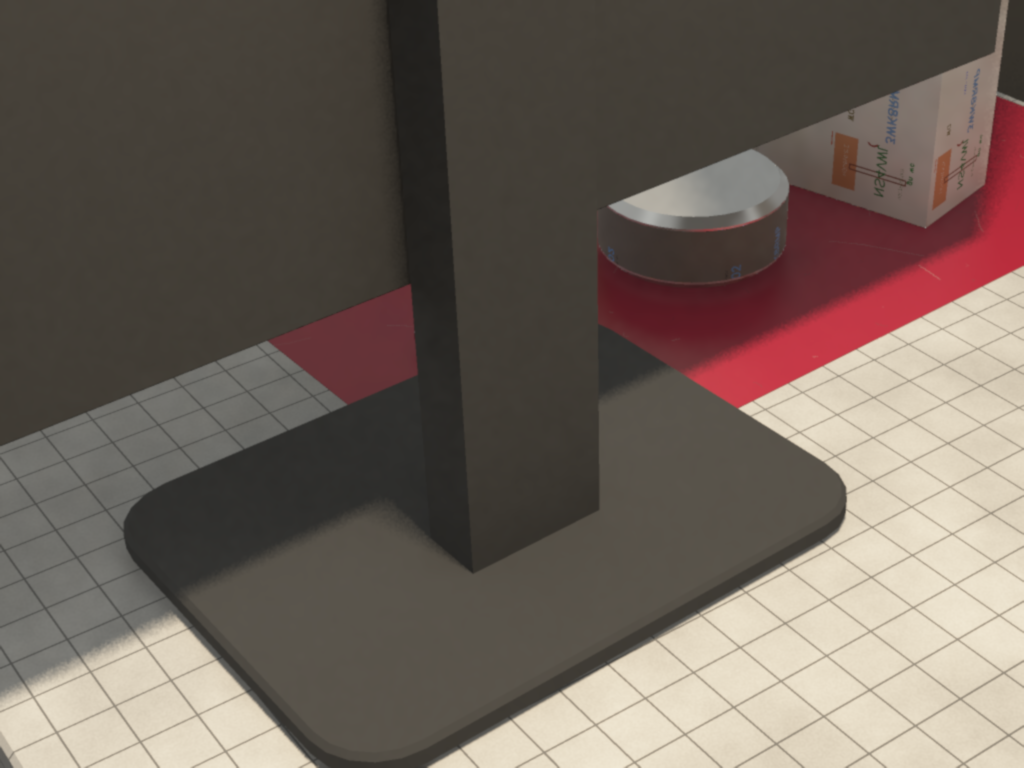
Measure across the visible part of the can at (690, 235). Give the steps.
True size ≈ 7.9 cm
Edges: (617, 265), (787, 198)
Size in the image = √((787 − 617)² + (265 − 198)²) = 183 px
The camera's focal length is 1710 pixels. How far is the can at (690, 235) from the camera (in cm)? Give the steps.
Depth = focal length × true size / size in the image = 1710 × 7.9 / 183 = 73.8 cm
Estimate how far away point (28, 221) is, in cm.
44.5
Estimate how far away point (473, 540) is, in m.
0.565
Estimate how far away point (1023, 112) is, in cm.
88.2
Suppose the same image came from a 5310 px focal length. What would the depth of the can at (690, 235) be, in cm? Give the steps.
Depth = focal length × true size / size in the image = 5310 × 7.9 / 183 = 229.2 cm
